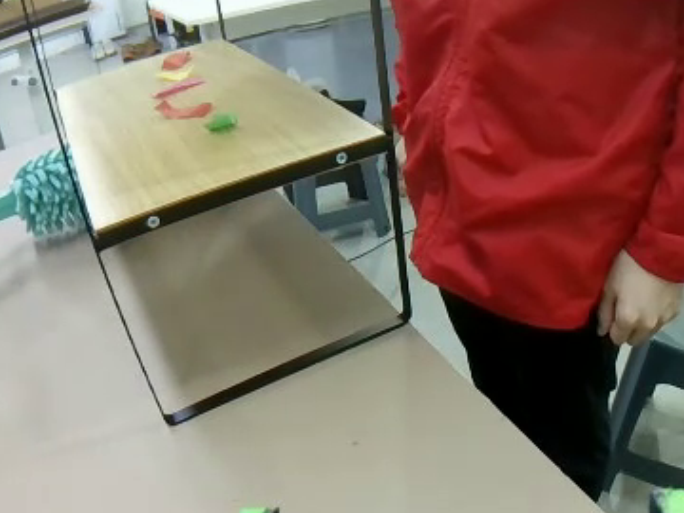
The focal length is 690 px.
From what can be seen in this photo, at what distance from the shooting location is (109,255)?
71.1 centimetres

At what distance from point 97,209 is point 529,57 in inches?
13.61

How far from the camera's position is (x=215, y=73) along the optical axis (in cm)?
65.1

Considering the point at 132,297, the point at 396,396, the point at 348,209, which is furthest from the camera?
the point at 348,209

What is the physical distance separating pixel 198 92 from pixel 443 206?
0.266 meters

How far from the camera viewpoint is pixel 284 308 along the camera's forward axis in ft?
1.931

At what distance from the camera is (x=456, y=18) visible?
1.967 ft

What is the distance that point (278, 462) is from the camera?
0.440 m

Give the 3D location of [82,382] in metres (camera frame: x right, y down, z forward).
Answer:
(-0.219, 0.100, 0.537)

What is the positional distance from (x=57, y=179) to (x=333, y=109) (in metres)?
0.377

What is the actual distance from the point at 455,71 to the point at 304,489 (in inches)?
15.63

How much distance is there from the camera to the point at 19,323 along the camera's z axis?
624 mm

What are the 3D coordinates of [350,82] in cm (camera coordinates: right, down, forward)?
(3.0, -90.0, 346.8)

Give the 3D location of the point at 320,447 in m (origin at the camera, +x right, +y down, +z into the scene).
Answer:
(-0.016, 0.127, 0.447)

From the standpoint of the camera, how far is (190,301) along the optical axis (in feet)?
2.027

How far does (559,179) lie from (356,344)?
21.9cm

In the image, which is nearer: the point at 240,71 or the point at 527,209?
the point at 527,209

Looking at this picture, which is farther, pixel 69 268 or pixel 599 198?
pixel 69 268

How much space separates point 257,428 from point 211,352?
10.1cm

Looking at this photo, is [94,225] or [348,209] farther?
[348,209]

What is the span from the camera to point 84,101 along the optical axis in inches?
25.52

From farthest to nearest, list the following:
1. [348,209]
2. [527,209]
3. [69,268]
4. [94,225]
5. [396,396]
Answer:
1. [348,209]
2. [69,268]
3. [527,209]
4. [396,396]
5. [94,225]

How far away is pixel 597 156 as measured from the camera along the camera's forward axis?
1.745 ft
